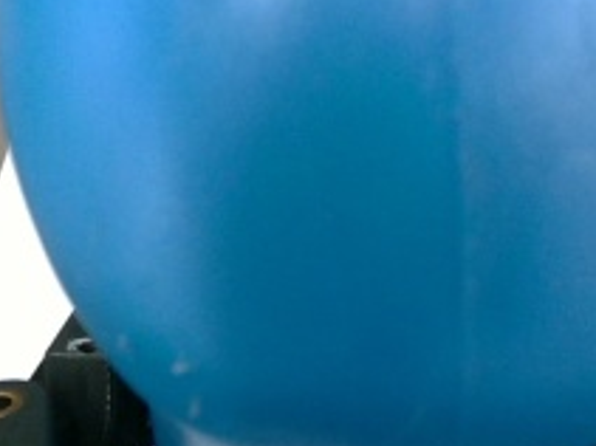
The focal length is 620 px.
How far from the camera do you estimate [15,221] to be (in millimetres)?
311

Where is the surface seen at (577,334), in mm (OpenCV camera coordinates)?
(22, 9, 50)

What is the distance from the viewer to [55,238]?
0.173 feet

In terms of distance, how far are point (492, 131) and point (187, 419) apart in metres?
0.034

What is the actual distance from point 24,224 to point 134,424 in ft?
0.867

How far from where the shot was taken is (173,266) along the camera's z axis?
0.154ft

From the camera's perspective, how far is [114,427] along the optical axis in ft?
0.239

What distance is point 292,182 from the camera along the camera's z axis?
0.044 metres

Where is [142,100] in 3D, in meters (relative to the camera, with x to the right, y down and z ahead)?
(-0.011, -0.009, 0.045)

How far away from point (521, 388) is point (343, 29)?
0.032 meters

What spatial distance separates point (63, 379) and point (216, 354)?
3.7 cm

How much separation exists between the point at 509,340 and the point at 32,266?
28.0cm

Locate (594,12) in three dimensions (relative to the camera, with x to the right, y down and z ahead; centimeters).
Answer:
(2.1, -1.5, 4.5)

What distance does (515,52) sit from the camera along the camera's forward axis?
0.044m

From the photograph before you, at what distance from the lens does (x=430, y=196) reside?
4.5cm

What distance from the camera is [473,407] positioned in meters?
0.050

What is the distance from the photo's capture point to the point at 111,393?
7.3 centimetres

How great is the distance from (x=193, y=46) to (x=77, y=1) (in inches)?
0.42
